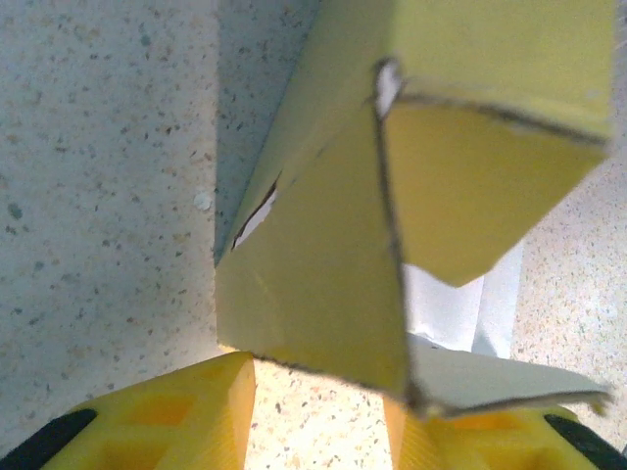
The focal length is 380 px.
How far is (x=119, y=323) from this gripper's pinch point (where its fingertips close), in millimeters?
86

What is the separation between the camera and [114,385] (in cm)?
13.5

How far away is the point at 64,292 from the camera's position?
132 mm

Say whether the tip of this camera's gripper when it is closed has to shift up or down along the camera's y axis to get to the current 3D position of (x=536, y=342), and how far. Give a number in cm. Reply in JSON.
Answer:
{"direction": "down", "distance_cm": 4.1}

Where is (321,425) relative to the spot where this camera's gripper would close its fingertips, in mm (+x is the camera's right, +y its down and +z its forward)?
(3, 53, 80)

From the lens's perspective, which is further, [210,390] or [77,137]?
[77,137]

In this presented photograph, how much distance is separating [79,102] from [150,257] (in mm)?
64

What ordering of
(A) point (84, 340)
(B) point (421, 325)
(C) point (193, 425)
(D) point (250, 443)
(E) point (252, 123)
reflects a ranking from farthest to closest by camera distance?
(B) point (421, 325), (E) point (252, 123), (D) point (250, 443), (A) point (84, 340), (C) point (193, 425)

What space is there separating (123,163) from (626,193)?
1.460 ft

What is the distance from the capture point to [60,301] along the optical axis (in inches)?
5.15

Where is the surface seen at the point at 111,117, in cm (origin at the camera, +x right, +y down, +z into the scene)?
(-7.9, -4.6, 14.8)

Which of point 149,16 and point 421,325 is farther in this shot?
point 421,325

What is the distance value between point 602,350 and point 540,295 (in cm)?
9.1

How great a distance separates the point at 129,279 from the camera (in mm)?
143

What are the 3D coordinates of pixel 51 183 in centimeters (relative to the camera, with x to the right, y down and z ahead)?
(-9.3, -1.8, 13.5)

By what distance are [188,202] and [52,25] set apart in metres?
0.082

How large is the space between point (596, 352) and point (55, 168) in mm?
377

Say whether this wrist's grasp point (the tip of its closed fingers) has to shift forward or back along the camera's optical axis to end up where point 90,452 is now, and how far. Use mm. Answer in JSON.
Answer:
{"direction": "back", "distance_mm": 39}

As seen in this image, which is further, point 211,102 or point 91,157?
point 211,102

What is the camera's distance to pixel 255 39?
7.32 inches

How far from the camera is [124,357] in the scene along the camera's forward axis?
0.138m

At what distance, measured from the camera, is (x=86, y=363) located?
0.433 feet

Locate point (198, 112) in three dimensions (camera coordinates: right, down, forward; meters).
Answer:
(-0.050, -0.053, 0.166)

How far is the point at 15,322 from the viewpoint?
124 millimetres

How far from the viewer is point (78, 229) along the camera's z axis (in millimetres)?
137

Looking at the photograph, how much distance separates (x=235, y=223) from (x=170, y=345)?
0.055m

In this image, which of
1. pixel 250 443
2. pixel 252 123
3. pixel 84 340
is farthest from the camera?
pixel 252 123
